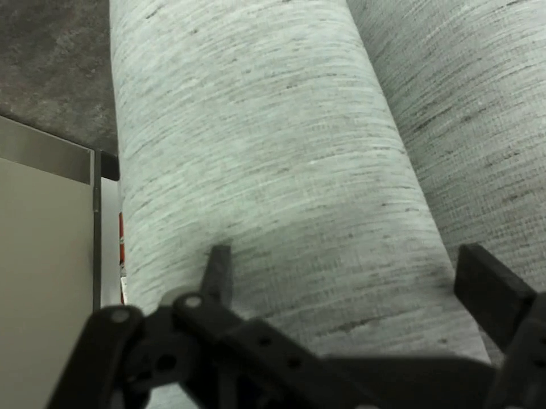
**how far is it the point at x=320, y=236 to the point at x=231, y=293
Report lengths in cm. Just the number.**
4.1

**Depth to the point at x=1, y=384, please. Report lengths in cm. Just the number.**
146.2

**Tell me the distance between the camera and the point at x=316, y=199. Report lengths in cm. Just the number.**
16.8

**depth check: the point at x=231, y=293 vs the point at x=425, y=374, which is farther**
point at x=231, y=293

**Measure the point at x=425, y=374 to the point at x=316, y=199, straight line. Report lengths in cm. Just the number.**
8.8

**Distance of the point at x=238, y=284 relative to the point at x=1, y=384? Report lengths in cm. Just the number.**
172.8

**What is the depth value of the point at x=320, y=236? Report lengths in cm. Just the number.**
16.3

